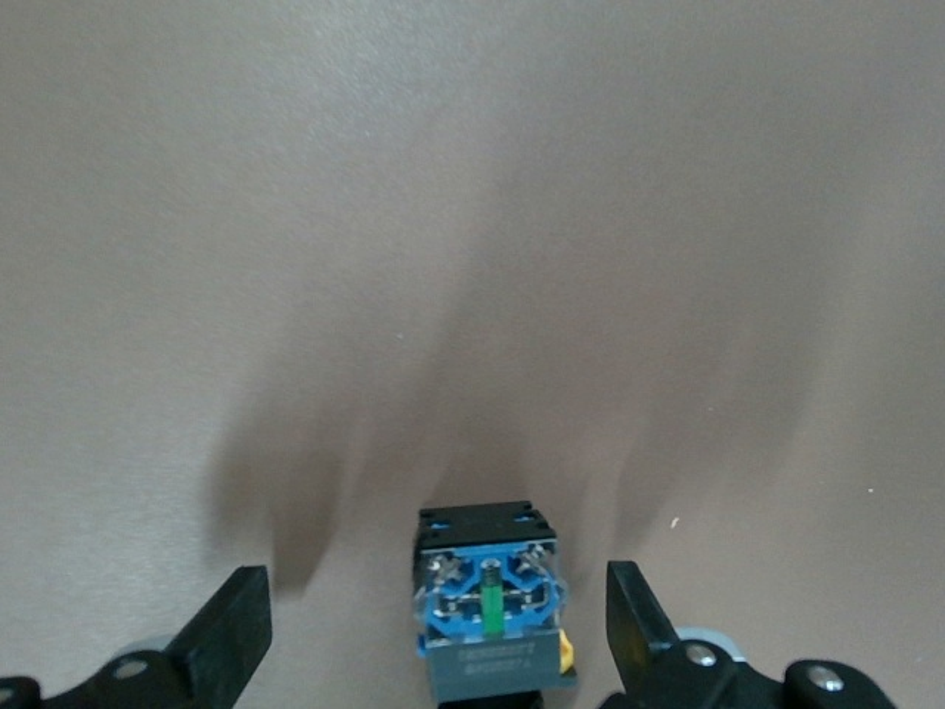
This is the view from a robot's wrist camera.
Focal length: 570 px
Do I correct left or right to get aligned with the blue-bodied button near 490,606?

right

